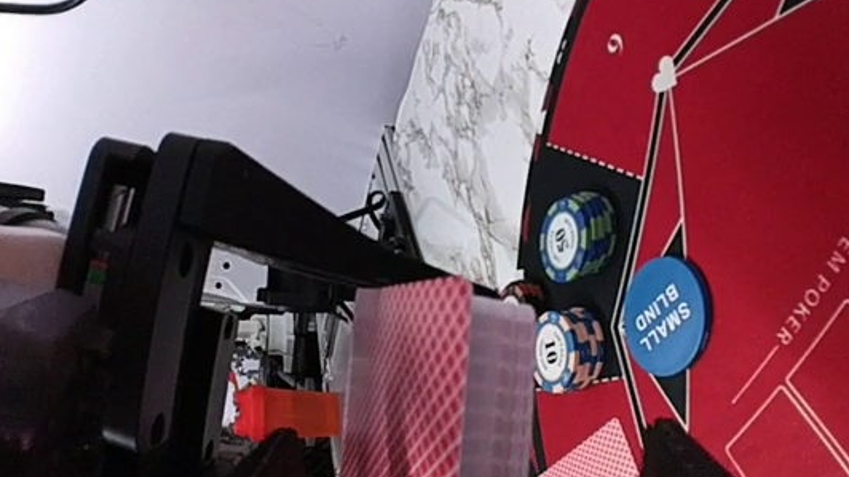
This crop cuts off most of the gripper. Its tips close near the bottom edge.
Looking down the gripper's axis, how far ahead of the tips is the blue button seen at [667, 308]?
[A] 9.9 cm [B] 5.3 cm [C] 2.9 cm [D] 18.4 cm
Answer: A
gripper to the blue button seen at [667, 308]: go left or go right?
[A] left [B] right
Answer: B
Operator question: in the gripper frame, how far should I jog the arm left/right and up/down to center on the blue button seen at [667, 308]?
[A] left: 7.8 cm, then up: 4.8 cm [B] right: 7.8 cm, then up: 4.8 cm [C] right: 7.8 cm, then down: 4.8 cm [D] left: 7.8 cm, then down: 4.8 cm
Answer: C
